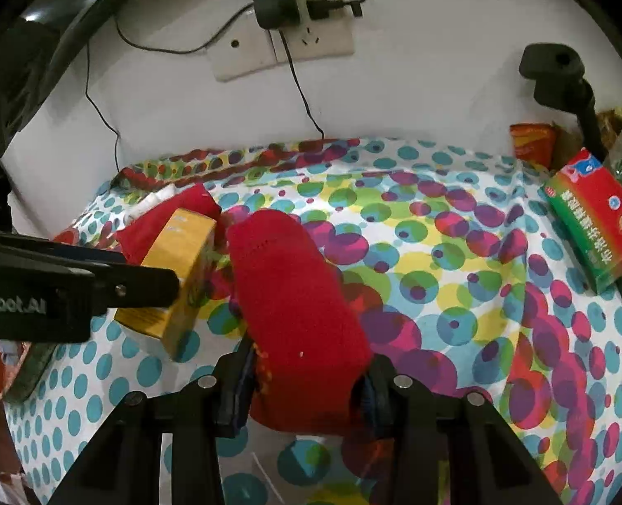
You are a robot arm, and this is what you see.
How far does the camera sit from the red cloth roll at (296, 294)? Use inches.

~3.8 in.

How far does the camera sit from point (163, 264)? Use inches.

~5.0 in.

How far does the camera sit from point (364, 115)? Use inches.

~10.4 in.

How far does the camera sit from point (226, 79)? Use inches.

~10.0 in.

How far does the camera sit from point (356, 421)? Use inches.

~2.9 in.

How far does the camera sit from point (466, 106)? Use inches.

~8.4 in.

